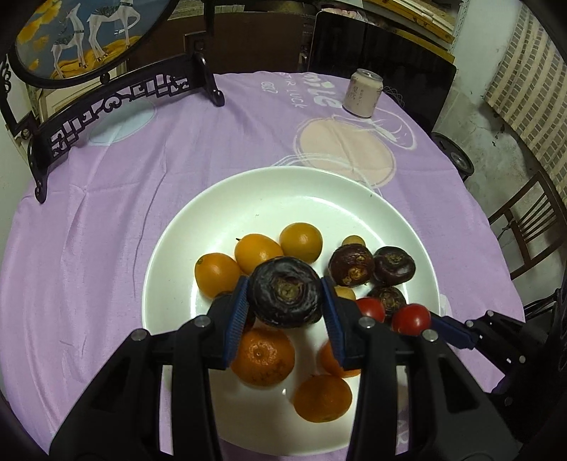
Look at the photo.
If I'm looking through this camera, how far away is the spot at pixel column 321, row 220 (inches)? 8.6 inches
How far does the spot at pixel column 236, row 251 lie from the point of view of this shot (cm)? 16.6 centimeters
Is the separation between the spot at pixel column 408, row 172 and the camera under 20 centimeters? No
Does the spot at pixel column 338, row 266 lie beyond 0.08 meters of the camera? Yes
